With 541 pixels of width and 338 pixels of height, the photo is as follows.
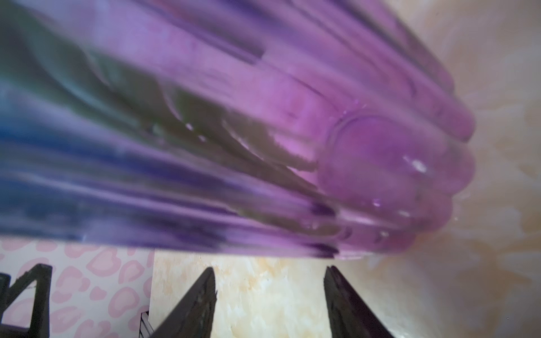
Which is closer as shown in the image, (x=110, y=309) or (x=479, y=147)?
(x=479, y=147)

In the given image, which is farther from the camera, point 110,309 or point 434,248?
point 110,309

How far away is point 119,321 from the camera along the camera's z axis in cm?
54.0

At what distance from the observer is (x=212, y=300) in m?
0.088

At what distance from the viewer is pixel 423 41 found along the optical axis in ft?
0.365

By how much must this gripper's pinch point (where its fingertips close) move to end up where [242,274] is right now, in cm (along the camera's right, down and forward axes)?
(-2.9, 6.2, 12.2)

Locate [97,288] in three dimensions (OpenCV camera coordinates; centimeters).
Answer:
(-48.1, 30.9, 52.6)

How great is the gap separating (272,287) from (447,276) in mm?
133

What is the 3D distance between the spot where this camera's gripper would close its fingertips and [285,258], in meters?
0.082

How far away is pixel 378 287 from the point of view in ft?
0.368

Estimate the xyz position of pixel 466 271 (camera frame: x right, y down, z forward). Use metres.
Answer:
(0.091, 0.044, 0.086)

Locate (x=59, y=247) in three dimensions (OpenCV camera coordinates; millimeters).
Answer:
(-554, 192, 498)

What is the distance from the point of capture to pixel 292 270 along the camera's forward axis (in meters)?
0.162

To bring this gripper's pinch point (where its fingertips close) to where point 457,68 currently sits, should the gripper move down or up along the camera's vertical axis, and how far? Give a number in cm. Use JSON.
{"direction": "up", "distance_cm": 10.0}

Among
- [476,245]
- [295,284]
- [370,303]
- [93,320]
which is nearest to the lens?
[476,245]

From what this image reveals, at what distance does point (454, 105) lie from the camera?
97 millimetres

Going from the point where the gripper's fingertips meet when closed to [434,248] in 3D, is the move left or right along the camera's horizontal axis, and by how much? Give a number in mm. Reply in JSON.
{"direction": "right", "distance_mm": 85}

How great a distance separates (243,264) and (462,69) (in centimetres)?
23.2

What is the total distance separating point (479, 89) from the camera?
0.298 feet

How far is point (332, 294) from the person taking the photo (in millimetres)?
82

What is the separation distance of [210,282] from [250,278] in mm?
134

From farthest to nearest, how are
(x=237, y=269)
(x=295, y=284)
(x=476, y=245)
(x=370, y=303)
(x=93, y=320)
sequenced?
(x=93, y=320)
(x=237, y=269)
(x=295, y=284)
(x=370, y=303)
(x=476, y=245)

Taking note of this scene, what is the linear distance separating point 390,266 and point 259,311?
0.450 feet

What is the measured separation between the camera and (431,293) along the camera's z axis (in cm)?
9.4

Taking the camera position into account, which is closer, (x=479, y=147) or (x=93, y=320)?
(x=479, y=147)

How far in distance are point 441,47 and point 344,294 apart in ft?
0.431

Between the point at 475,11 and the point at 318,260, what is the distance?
164 mm
